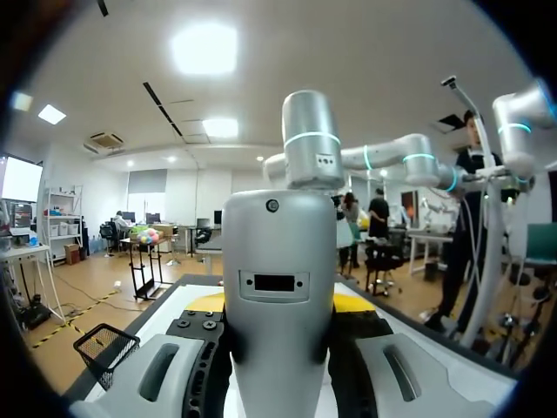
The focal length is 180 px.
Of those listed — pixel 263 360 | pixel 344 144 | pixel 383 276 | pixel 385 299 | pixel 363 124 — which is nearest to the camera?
pixel 263 360

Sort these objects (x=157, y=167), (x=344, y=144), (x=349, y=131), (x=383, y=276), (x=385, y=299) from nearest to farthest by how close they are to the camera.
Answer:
(x=385, y=299) < (x=383, y=276) < (x=349, y=131) < (x=344, y=144) < (x=157, y=167)

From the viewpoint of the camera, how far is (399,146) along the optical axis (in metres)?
0.522

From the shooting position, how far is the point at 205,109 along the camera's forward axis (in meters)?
2.293

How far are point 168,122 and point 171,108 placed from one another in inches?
18.66

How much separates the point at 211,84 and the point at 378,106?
2.325 meters

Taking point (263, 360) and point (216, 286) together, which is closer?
point (263, 360)

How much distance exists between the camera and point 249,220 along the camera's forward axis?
0.068 meters

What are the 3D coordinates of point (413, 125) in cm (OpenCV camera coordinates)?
(233.3, -160.1, 237.8)

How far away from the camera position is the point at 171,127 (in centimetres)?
262.2

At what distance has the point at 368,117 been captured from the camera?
2.480 metres

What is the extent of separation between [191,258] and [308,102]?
4.540 metres

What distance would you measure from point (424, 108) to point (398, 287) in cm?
272.9

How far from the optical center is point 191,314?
0.235 feet

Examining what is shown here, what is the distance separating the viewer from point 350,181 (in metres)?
4.613

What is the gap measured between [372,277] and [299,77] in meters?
3.018

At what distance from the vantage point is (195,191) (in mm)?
4632

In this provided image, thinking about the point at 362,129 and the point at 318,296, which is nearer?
the point at 318,296

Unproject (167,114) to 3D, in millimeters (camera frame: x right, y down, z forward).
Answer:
(-1826, -1603, 2174)

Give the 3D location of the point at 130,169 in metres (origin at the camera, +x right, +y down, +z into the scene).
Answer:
(-4.658, -1.420, 4.098)

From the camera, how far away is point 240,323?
0.068 meters

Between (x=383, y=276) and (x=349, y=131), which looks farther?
(x=349, y=131)

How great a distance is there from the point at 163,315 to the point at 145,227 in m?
1.948
